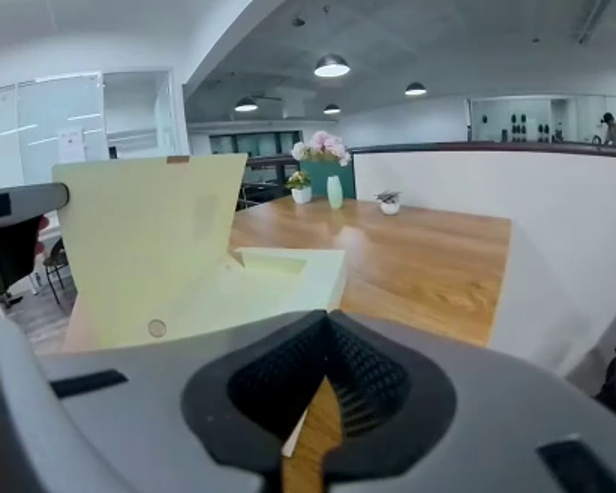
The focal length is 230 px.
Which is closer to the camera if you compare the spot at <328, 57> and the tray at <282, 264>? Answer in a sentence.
The tray at <282, 264> is the nearer one.
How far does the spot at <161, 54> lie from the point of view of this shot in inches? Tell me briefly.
About 80.4 inches from the camera.
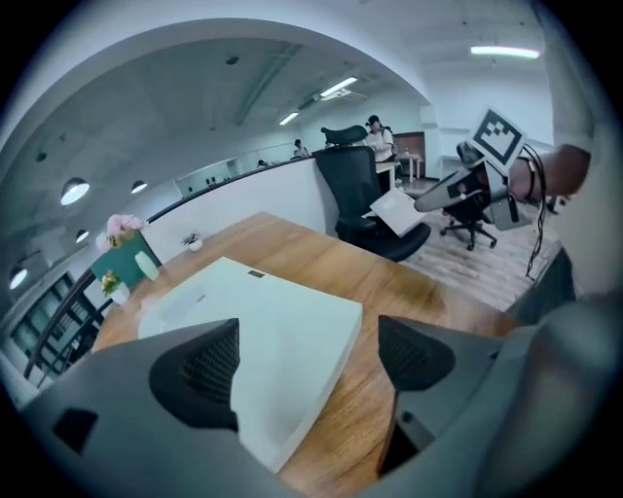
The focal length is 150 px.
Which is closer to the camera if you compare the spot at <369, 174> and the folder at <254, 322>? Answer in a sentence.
The folder at <254, 322> is the nearer one.
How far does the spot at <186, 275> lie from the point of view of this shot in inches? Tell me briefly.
About 15.4 inches from the camera.
